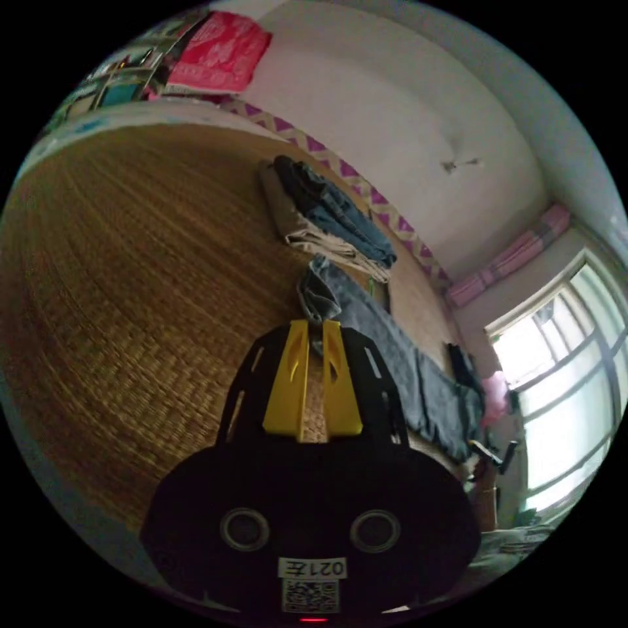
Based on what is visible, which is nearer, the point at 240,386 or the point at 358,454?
the point at 358,454

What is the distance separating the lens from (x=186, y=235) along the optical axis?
0.186 meters

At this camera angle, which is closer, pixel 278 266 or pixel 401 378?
pixel 278 266

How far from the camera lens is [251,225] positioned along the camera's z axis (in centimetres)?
27.3

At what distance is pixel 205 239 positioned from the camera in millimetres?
203

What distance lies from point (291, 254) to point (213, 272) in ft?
0.476

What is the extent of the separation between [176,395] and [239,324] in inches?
3.65

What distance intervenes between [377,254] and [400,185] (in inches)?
61.16

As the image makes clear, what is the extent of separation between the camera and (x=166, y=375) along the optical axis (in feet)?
0.374

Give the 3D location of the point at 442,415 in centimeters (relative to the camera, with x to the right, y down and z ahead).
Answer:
(34.7, 26.7, 40.6)

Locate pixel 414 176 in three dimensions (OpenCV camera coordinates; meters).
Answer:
(0.908, -1.343, 1.290)

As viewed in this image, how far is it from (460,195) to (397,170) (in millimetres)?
695

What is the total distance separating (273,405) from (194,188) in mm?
366

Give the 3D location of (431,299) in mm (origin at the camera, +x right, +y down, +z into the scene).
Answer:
(781, -133, 1133)

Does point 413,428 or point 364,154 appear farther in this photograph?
point 364,154

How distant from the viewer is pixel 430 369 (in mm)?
488

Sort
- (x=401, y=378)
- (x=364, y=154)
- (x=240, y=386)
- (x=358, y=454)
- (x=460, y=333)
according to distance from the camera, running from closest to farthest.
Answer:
(x=358, y=454)
(x=240, y=386)
(x=401, y=378)
(x=364, y=154)
(x=460, y=333)

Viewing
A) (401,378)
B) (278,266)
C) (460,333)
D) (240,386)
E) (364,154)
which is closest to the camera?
(240,386)

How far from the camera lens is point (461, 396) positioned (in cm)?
57.4

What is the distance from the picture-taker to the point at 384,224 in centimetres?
158.6

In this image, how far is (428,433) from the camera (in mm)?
318

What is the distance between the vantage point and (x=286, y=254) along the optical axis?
11.56 inches

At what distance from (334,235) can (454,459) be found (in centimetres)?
71.2
